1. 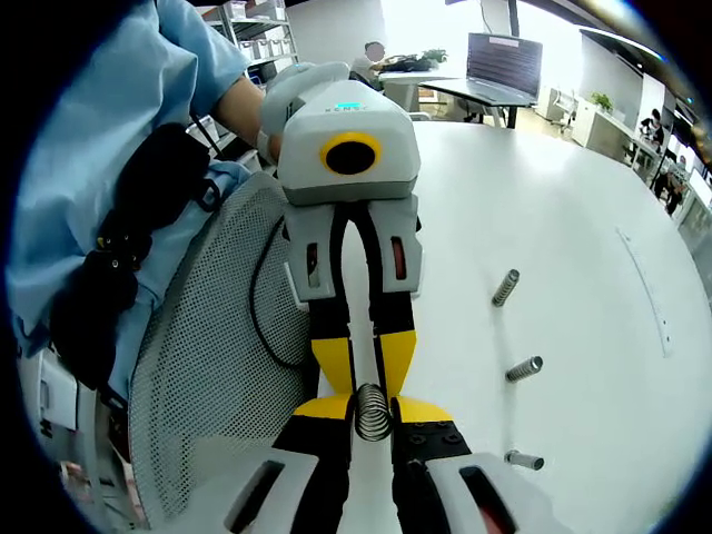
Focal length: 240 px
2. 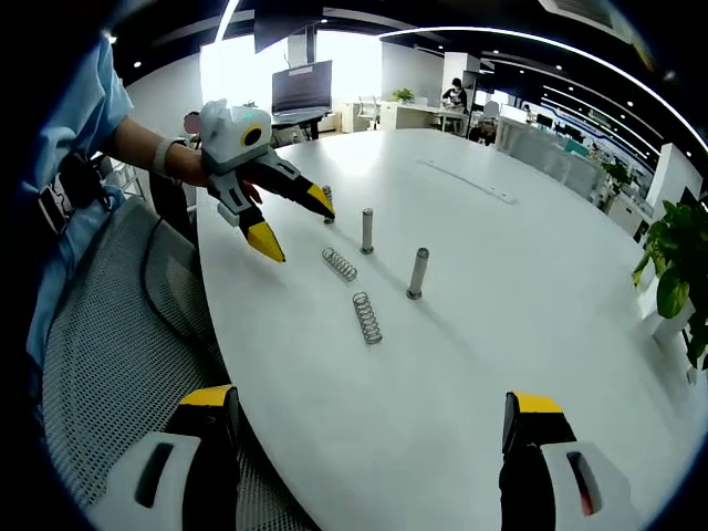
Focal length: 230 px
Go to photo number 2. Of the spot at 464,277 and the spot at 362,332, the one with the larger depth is the spot at 464,277.
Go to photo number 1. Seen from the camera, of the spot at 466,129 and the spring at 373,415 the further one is the spot at 466,129.
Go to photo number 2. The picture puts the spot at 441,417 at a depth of 6.2 inches.
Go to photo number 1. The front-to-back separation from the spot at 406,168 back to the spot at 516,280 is 3.8 inches.
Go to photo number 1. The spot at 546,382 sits 7.3 inches from the camera.
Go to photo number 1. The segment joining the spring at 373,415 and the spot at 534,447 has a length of 8.2 inches.
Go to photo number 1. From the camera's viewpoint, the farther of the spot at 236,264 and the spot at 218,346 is the spot at 236,264.
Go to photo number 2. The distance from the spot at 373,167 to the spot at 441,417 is 21.1 inches.
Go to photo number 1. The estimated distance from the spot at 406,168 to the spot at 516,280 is 6.7 inches.
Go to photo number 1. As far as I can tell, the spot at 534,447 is 5.9 inches from the camera.
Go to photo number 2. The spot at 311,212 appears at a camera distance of 14.4 inches.
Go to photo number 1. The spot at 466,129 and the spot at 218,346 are 29.0 inches apart.
